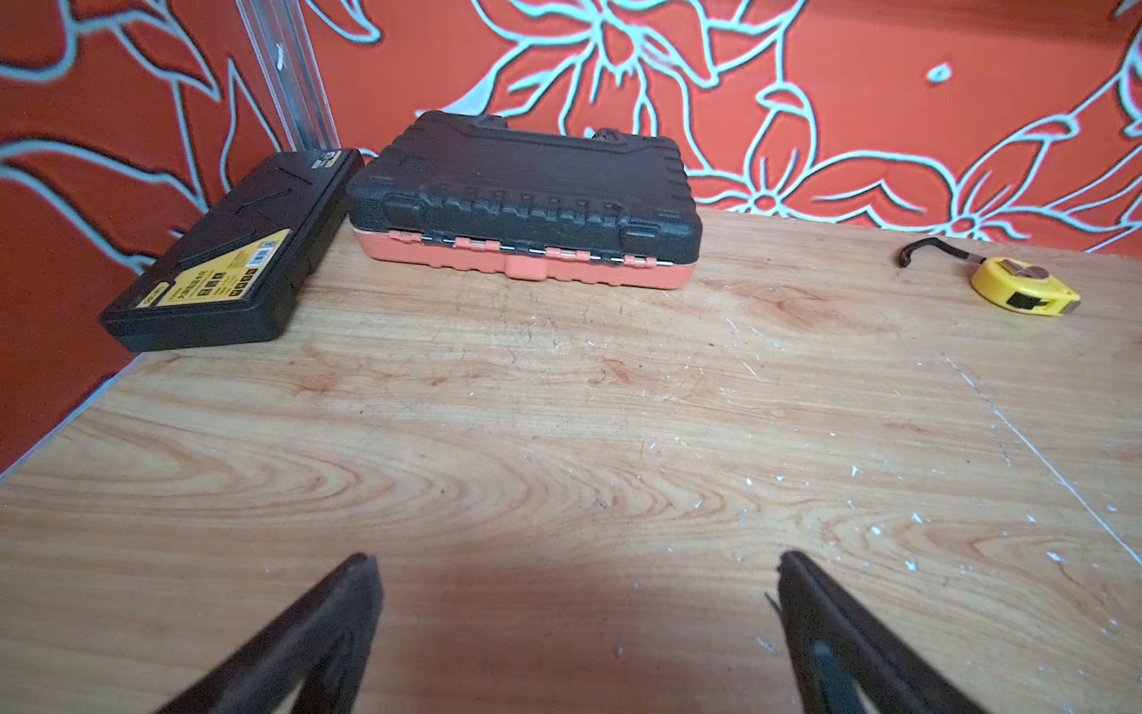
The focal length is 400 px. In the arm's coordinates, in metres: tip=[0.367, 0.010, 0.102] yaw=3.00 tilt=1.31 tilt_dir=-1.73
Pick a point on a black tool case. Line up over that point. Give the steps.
Black tool case: pixel (216, 293)
Going straight down, the gripper lands at: (563, 668)
Error right in the picture ≈ -0.219 m
Error up in the picture ≈ 0.168 m
Picture right, in the arm's axes = (cos(yaw), sin(yaw)) = (cos(3.00), sin(3.00)) = (-0.990, 0.141)
Picture up, in the arm's axes = (-sin(yaw), cos(yaw)) = (-0.141, -0.990)
Move = error right * picture right + error up * picture up = -0.219 * (-0.990, 0.141) + 0.168 * (-0.141, -0.990) = (0.193, -0.197) m
Goal = tip + move = (0.367, 0.010) + (0.193, -0.197) = (0.560, -0.187) m
Distance to move = sqrt(0.193^2 + (-0.197)^2) = 0.276 m
Lined up to begin with (within 0.02 m)? 0.276 >= 0.02, so no
